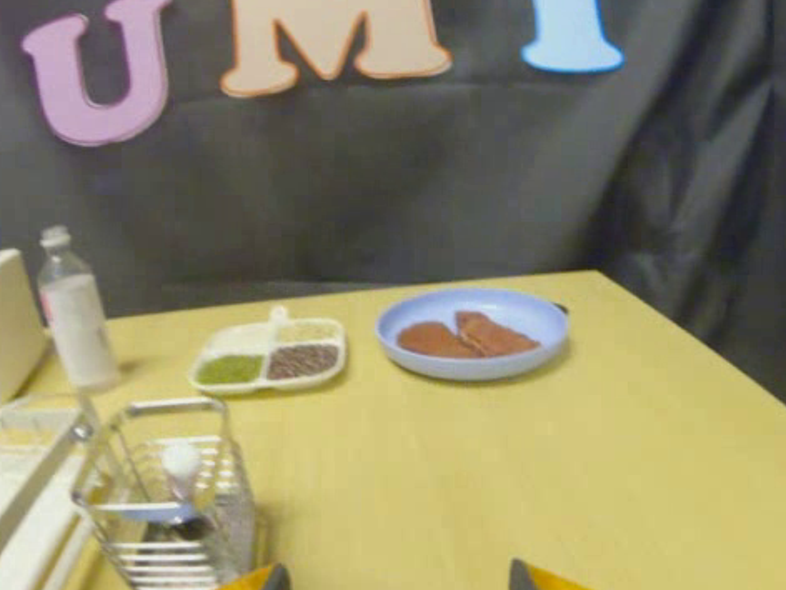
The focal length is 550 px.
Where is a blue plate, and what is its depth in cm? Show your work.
Pixel: (515, 310)
Edge pixels: (378, 335), (567, 335)
Size in the image = 567 - 378 = 189 px
Real size: about 19.2 cm
Distance from the camera = focal length * real size / size in the image = 550 * 19.2 / 189 = 55.9 cm
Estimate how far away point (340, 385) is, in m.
0.500
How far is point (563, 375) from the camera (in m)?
0.490
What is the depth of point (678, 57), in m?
0.674
